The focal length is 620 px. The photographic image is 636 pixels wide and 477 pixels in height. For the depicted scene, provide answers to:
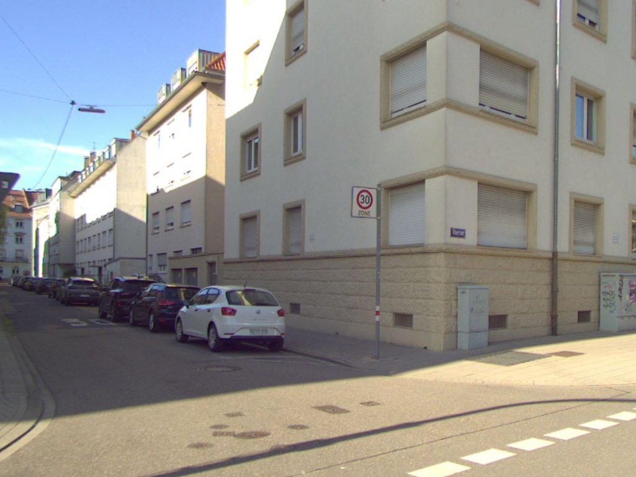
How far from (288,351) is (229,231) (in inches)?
469

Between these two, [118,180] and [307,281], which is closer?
[307,281]

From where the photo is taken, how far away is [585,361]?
11158mm

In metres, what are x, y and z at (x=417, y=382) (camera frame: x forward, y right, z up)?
(9.27, 1.53, -2.12)

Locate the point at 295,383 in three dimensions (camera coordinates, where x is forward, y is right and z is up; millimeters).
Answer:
(9102, -330, -2088)

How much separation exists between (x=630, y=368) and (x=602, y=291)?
307 inches

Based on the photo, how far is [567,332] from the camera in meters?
15.9

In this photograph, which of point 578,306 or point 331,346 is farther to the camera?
point 578,306

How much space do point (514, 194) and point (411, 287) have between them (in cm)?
357

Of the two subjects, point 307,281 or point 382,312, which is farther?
point 307,281

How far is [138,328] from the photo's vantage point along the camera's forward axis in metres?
18.8

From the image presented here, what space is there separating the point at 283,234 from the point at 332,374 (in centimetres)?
1049

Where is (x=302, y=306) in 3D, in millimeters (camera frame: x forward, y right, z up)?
(18955, -467, -2018)

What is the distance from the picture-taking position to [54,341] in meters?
15.6

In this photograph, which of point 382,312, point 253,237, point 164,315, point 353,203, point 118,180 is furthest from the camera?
point 118,180

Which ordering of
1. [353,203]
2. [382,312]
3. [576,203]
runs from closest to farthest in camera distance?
[353,203] < [382,312] < [576,203]

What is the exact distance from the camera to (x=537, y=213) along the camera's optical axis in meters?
15.4

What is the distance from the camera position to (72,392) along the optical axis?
8.54 m

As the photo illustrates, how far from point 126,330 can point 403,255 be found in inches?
345

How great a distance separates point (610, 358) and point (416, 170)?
5597 mm

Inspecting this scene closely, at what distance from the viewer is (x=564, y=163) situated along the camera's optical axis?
53.9ft

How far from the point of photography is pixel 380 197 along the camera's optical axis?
15315 millimetres

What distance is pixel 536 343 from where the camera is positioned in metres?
13.4
